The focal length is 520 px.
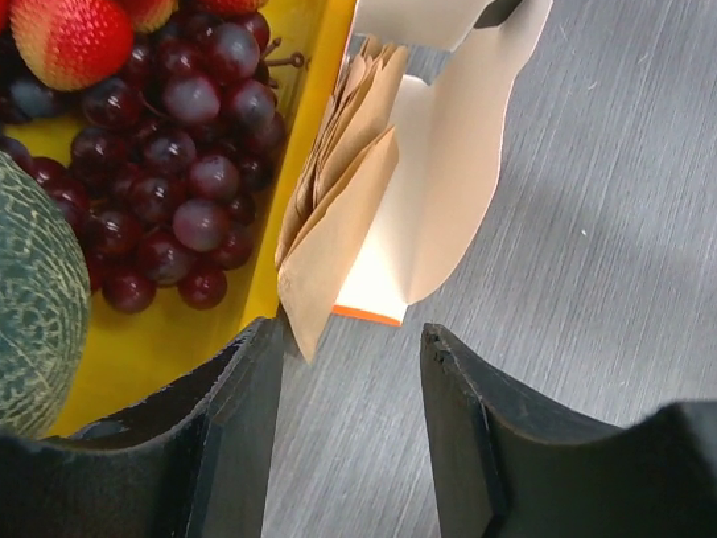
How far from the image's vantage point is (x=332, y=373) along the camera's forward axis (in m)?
0.260

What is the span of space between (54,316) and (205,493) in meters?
0.089

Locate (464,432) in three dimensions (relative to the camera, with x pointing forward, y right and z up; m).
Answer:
(0.090, 0.018, -0.029)

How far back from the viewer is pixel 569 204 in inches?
12.19

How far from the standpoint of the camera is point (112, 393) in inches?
9.07

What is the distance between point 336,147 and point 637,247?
0.793ft

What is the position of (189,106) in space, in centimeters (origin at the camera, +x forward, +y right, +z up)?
(18.9, -6.2, 5.9)

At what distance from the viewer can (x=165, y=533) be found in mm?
62

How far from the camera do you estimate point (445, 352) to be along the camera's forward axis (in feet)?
0.376

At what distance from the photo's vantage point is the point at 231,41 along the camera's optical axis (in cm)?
19.0

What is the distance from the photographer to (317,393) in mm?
257

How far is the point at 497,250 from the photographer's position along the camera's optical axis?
29.3cm

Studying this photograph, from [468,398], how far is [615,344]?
257mm

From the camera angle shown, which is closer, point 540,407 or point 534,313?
point 540,407

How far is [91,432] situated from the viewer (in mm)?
71

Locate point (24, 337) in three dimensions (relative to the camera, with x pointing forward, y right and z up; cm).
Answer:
(12.7, -8.2, -1.7)

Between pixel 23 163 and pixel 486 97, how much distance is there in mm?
188

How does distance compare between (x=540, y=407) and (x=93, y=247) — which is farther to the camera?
(x=93, y=247)

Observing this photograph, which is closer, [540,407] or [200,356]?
[540,407]

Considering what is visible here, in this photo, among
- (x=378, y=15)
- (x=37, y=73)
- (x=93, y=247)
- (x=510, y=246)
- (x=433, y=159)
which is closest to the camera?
(x=37, y=73)

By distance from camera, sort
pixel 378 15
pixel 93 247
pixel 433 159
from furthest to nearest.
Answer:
1. pixel 433 159
2. pixel 378 15
3. pixel 93 247

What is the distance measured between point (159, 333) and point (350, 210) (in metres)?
0.119

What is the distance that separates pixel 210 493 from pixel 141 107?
180 millimetres
